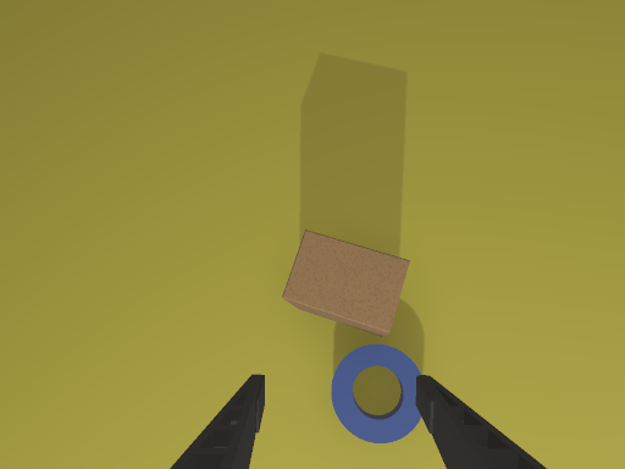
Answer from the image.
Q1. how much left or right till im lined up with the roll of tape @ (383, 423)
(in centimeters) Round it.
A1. 4 cm right.

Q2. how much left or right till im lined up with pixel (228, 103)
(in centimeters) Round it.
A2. 8 cm left.

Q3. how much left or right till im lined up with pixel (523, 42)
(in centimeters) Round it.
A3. 16 cm right.

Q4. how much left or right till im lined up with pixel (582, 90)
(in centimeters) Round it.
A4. 20 cm right.

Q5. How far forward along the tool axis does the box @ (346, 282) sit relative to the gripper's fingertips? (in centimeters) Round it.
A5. Around 10 cm.

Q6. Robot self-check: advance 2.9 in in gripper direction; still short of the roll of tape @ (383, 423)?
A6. Yep.

